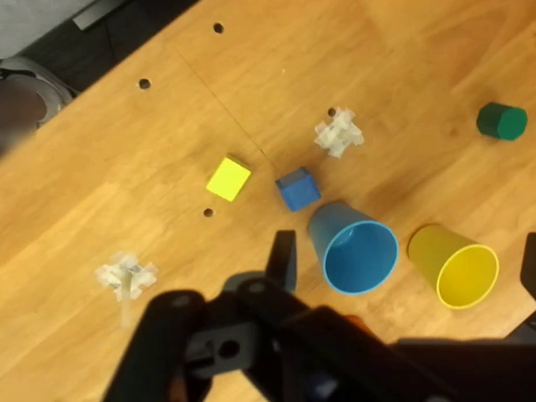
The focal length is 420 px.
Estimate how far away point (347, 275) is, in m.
0.43
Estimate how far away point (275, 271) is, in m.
0.12
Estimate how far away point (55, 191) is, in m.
0.37
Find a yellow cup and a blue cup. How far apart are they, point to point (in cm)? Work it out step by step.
Yellow cup: pixel (454, 276), depth: about 49.8 cm
Blue cup: pixel (356, 244), depth: about 46.8 cm
Offset in the image plane: about 12.4 cm
Depth offset = 49.8 - 46.8 = 3.0 cm
Distance = sqrt(offset in the image plane^2 + depth offset^2) = sqrt(12.4^2 + 3.0^2) = 12.8 cm
